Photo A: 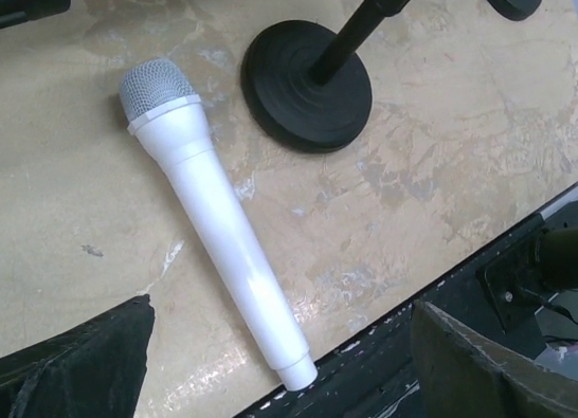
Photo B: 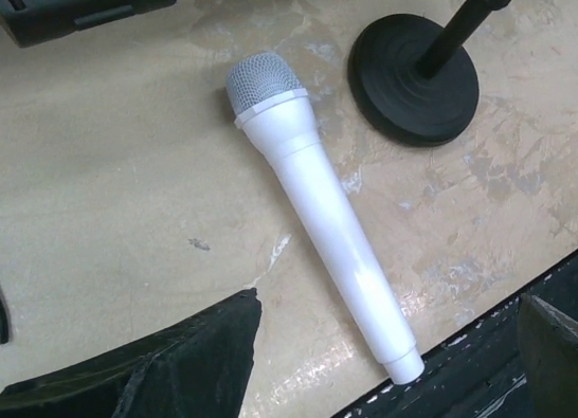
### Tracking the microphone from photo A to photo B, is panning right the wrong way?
no

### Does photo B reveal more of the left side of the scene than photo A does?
yes

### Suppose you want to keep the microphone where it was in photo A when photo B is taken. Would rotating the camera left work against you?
yes

